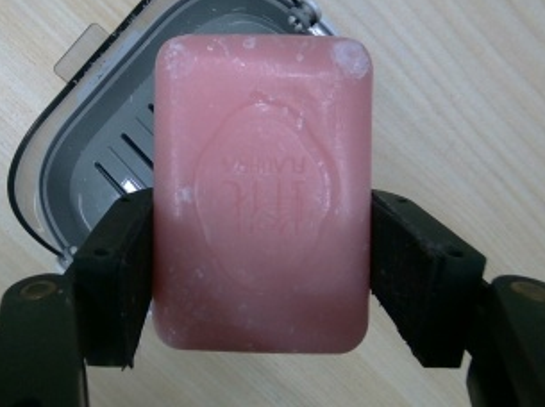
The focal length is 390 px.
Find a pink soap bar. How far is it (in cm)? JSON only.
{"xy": [261, 191], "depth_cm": 8.5}
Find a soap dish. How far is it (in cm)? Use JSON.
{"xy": [83, 161], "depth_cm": 16.1}
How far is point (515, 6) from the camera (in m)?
0.18
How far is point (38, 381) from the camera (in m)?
0.05
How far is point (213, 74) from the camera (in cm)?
8.5
